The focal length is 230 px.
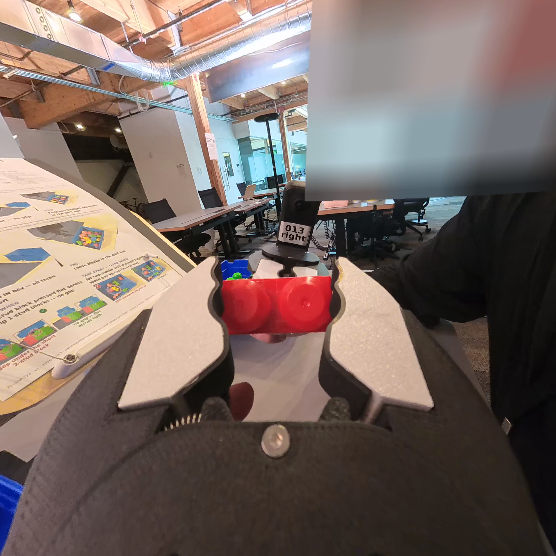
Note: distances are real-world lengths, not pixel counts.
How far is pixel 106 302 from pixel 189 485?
0.375m

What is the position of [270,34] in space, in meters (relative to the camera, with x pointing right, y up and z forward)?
(-0.093, 3.128, 3.012)

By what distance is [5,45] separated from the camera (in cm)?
309.7

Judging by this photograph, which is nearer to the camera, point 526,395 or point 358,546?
point 358,546

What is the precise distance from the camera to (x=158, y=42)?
3.636 meters

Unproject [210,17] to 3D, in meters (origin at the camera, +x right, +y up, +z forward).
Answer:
(-0.974, 3.755, 3.386)

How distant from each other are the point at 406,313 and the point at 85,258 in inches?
17.39

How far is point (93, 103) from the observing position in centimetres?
465.7

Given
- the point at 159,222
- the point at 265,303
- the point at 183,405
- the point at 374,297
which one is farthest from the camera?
the point at 159,222

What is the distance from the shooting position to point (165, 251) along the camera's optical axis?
1.520 feet

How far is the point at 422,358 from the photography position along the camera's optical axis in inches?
2.79

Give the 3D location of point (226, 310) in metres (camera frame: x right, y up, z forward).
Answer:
(-0.026, -0.016, 0.117)

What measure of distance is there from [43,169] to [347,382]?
68.2 cm

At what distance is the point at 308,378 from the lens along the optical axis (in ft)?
1.327

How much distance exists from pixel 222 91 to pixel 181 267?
4.870m

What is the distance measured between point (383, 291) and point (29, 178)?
2.040 ft

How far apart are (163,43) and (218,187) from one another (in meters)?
2.116

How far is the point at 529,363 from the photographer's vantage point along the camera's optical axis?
23.9 centimetres

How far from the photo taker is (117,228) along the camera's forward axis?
432 mm

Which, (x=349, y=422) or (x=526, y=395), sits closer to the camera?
(x=349, y=422)

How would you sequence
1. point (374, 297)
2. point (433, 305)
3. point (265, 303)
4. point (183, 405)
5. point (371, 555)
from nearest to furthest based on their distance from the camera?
point (371, 555) → point (183, 405) → point (374, 297) → point (265, 303) → point (433, 305)

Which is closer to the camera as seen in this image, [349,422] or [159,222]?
[349,422]

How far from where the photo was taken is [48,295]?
0.987ft
